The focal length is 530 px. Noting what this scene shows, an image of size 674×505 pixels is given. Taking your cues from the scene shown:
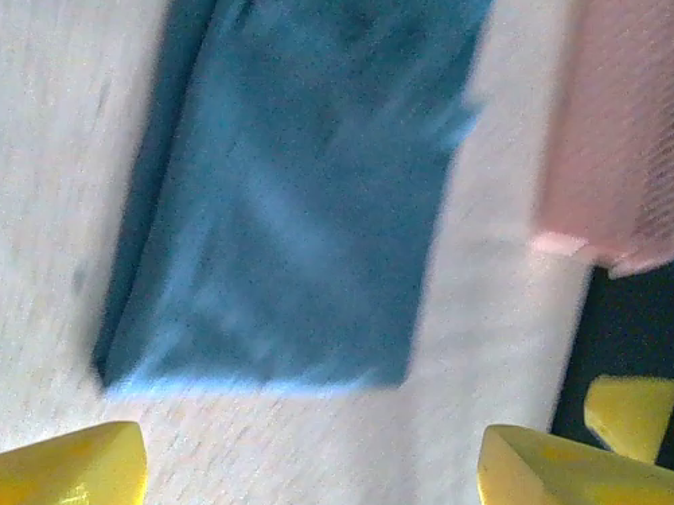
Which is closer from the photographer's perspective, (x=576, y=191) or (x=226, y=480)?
(x=226, y=480)

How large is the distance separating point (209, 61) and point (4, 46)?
73 millimetres

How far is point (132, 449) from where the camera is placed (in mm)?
85

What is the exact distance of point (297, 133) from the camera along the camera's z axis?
0.848ft

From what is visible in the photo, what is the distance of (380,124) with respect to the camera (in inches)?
12.35

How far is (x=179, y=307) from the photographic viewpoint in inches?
8.65

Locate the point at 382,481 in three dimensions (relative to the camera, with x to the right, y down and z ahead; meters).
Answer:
(0.037, 0.186, 0.425)

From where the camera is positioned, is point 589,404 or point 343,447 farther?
point 343,447

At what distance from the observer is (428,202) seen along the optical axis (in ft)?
1.23

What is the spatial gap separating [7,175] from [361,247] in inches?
7.46

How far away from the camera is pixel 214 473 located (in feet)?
0.94

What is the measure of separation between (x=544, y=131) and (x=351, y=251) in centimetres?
29.2

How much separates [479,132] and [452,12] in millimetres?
104

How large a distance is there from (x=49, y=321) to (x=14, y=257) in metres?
0.03

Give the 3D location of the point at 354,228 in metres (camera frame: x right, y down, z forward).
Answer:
(0.010, -0.014, 0.307)

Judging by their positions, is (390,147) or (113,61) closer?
(113,61)

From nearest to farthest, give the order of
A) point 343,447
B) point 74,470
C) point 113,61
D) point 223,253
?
1. point 74,470
2. point 113,61
3. point 223,253
4. point 343,447

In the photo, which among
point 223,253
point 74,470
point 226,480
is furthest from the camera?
point 226,480

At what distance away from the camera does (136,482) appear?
0.288 feet

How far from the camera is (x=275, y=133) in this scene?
0.806 ft

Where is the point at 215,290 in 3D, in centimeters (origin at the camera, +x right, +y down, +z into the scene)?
(-5.4, 1.7, 23.2)

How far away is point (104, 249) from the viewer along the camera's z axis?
21.4 centimetres

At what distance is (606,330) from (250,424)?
1.873ft
